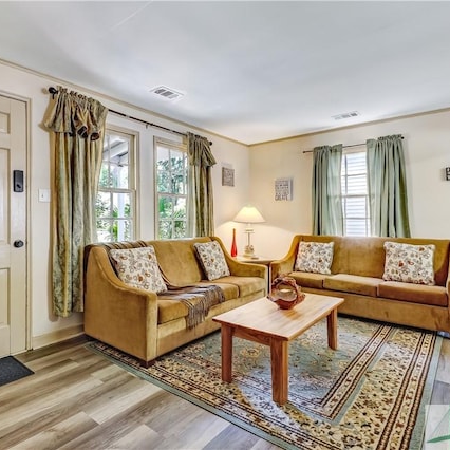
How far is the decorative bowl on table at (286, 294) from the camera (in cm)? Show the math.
Endpoints: (274, 278), (294, 306)
Physical size ~ 27.0 cm
Apparent size = sqrt((294 - 274)**2 + (306 - 278)**2) = 34 px
Focal length ~ 320 px
Depth = focal length * physical size / apparent size = 320 * 27.0 / 34 = 254.1 cm
